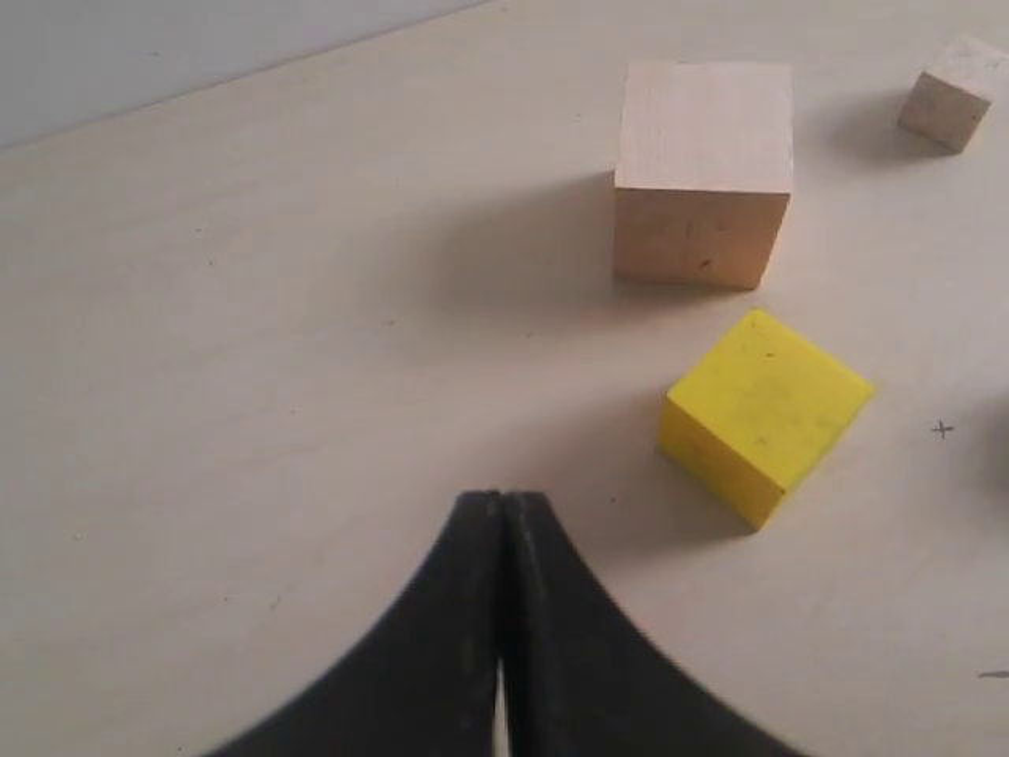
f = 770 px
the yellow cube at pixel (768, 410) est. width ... 6 centimetres
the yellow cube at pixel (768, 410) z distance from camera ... 30 centimetres
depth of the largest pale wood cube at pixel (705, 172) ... 35 centimetres
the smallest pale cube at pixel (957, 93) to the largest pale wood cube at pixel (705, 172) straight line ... 17 centimetres
